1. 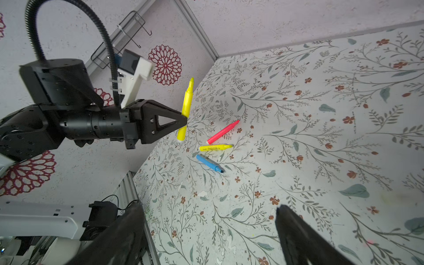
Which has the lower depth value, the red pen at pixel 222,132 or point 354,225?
Point 354,225
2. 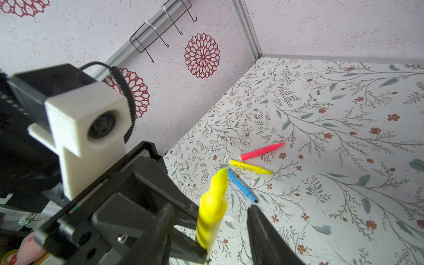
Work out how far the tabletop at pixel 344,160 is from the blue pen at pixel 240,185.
21.8 cm
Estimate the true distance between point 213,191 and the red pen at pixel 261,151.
34.8 cm
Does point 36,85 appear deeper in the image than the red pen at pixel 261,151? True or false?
False
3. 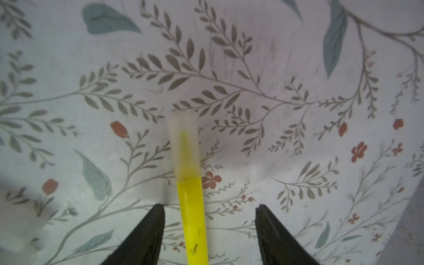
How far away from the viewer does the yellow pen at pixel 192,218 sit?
9.7 cm
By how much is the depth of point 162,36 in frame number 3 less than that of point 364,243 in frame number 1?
12.5 cm
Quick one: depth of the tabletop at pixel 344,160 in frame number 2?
29.4 cm
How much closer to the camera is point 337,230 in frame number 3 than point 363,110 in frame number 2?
17.1 cm
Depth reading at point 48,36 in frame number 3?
6.4 cm
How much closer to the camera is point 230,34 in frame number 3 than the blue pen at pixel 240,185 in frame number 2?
29.4 cm
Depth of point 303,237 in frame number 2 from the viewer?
26.3 cm
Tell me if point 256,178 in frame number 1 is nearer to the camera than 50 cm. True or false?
True
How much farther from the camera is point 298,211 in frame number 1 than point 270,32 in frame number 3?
17.5 cm
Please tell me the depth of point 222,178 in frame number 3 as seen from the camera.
10.5 cm
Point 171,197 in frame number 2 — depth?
11.8 cm
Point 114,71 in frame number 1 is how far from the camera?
24.1 cm
